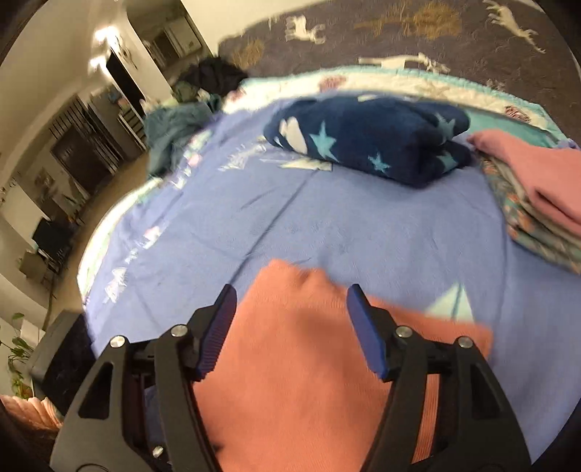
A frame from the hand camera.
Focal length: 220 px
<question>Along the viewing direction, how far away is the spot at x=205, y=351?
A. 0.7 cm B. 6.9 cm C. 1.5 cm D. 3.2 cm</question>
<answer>B</answer>
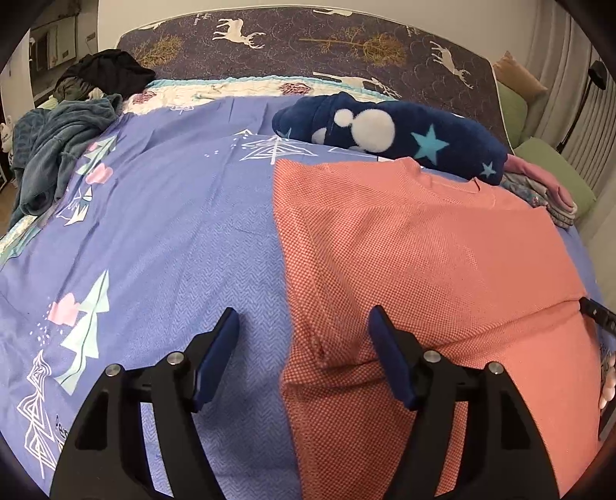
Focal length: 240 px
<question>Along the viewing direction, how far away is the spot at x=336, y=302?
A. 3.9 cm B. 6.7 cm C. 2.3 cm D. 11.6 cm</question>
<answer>D</answer>
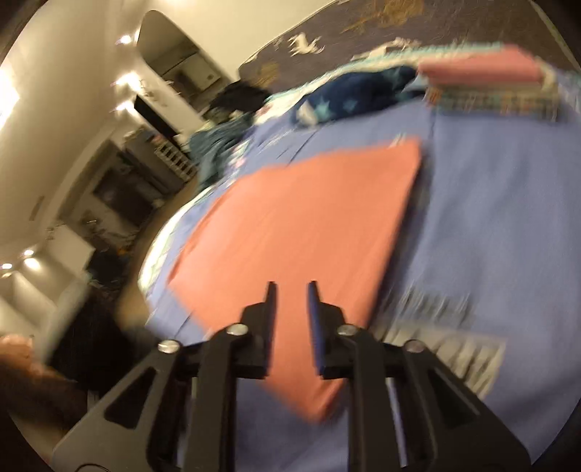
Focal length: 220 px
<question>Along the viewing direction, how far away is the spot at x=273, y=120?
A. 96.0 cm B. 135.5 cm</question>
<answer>A</answer>
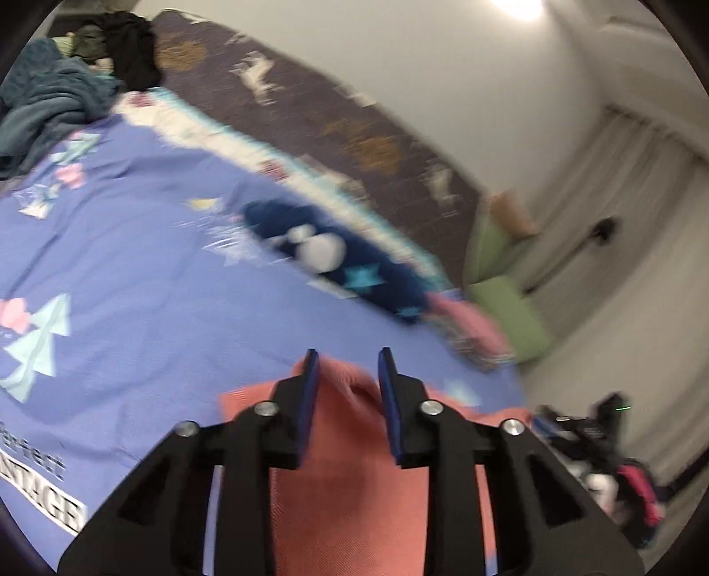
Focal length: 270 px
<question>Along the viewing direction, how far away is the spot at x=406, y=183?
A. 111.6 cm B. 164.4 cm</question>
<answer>A</answer>
